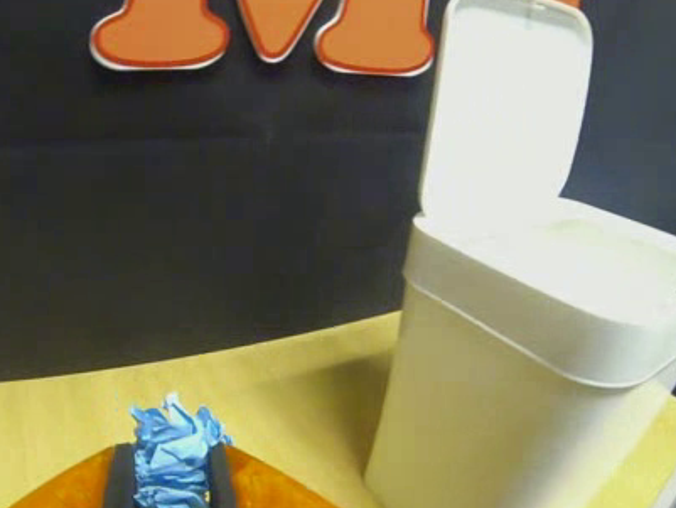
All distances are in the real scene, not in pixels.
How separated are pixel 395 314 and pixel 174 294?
35.3 centimetres

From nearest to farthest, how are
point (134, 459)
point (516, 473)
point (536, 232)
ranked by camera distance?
point (134, 459), point (516, 473), point (536, 232)

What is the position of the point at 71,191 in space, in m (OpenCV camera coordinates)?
(-0.235, -0.063, 0.435)

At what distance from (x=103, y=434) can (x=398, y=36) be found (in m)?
0.572

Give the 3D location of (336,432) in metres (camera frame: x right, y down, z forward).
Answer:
(0.008, 0.217, 0.559)

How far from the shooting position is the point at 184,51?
0.424 m

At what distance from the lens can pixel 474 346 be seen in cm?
34.4

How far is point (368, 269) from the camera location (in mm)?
707

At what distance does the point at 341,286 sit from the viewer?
69.4 centimetres

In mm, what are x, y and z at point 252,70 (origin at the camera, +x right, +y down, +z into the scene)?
(-73, -195, 474)

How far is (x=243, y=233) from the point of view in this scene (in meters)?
0.567

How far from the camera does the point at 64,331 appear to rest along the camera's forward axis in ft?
1.682

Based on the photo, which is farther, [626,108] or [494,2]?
[626,108]

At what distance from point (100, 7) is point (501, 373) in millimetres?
429

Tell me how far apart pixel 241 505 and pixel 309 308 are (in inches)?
22.67

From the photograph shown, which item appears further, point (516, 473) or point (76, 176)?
point (76, 176)

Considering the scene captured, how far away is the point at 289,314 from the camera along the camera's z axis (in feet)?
2.217

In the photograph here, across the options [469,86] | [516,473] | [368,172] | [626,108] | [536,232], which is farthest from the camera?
[626,108]

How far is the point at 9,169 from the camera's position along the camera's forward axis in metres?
0.392

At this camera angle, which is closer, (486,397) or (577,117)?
(486,397)

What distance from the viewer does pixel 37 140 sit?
1.290ft

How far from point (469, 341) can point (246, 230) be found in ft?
0.993

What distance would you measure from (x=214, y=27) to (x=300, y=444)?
0.466m
